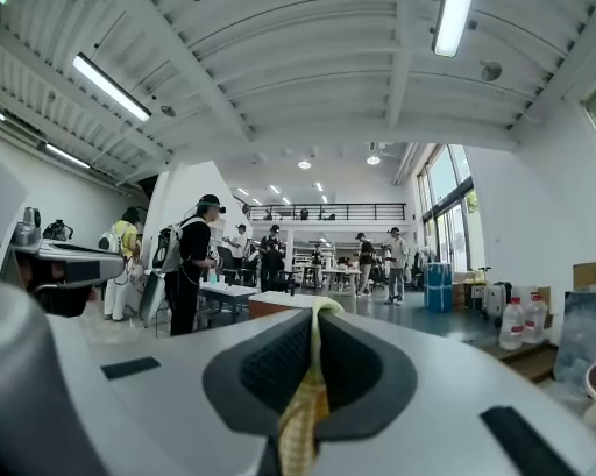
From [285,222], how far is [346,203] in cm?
232.0

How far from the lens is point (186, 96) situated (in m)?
1.492

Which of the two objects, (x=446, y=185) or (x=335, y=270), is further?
(x=446, y=185)

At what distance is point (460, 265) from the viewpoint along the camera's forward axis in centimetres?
337.9

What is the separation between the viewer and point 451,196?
3.609m

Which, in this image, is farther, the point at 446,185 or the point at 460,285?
the point at 446,185

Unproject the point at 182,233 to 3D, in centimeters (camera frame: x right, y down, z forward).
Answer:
(-100.3, -2.6, 139.8)

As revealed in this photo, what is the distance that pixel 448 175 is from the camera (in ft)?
12.121

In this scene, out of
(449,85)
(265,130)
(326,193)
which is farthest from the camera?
(326,193)

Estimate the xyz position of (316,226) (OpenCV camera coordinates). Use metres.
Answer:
(0.642, -0.412, 6.208)

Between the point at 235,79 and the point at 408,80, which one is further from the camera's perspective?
the point at 235,79

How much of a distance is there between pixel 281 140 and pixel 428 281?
359.3cm

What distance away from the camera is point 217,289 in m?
1.799

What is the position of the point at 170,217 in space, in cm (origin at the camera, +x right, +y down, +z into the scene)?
(-226.5, -33.0, 277.9)

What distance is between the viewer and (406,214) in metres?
5.586

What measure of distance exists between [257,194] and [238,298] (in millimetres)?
5707

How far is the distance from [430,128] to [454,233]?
3581mm

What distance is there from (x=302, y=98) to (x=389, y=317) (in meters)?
3.397

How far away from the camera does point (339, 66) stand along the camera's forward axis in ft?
3.969

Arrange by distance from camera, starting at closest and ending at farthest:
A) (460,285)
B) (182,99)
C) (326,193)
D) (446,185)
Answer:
(182,99) < (460,285) < (446,185) < (326,193)

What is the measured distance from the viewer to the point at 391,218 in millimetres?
5622

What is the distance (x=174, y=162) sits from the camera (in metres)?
2.757

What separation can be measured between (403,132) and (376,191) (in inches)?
171.17
